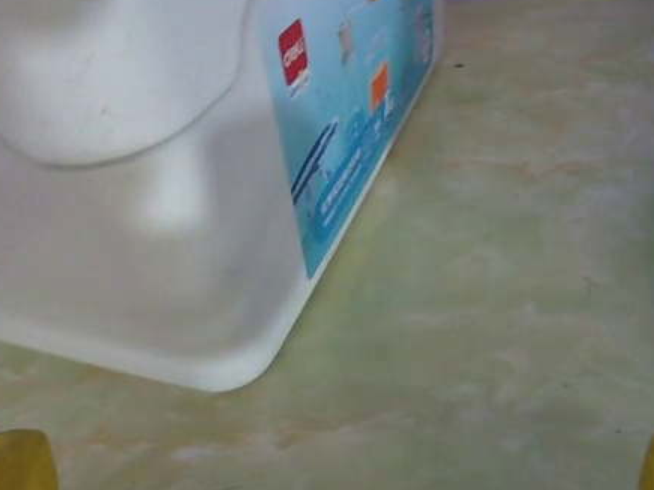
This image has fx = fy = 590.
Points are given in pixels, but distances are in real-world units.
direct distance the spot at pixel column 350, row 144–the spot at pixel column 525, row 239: 8.0 centimeters
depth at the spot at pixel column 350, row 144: 22.8 centimeters
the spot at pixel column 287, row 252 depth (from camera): 19.4 centimeters
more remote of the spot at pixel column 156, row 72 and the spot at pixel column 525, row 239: the spot at pixel column 525, row 239
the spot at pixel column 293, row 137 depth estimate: 18.2 centimeters
